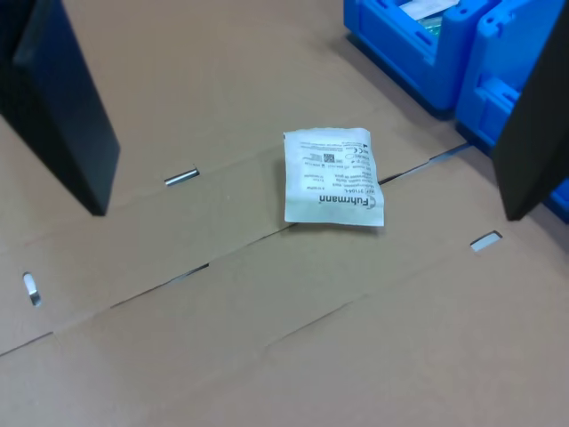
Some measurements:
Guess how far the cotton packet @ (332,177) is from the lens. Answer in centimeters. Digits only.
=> 40.0
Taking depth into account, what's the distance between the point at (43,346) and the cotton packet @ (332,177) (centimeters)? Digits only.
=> 21.8
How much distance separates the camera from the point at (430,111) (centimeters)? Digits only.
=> 50.1
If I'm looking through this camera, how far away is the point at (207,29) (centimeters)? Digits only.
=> 55.4
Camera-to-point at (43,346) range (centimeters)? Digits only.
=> 33.0
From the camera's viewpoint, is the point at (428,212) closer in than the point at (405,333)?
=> no
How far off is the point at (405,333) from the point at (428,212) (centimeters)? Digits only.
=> 10.9
